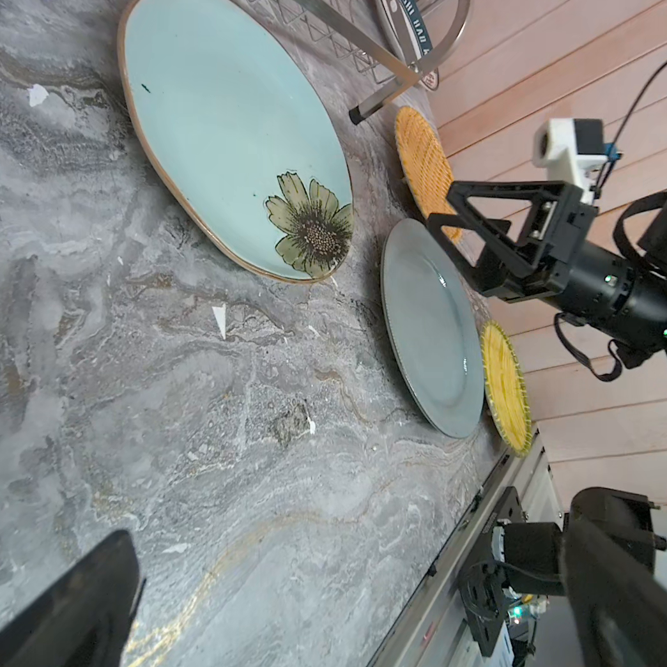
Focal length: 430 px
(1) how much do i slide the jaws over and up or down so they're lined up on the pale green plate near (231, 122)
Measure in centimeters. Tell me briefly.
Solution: Move the gripper 8.1 centimetres left and 5.7 centimetres up.
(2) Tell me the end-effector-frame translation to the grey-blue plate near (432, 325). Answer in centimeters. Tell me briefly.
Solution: Go 9.1 centimetres right, 15.1 centimetres down and 35.2 centimetres forward.
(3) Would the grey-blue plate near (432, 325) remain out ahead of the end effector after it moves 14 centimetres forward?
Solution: yes
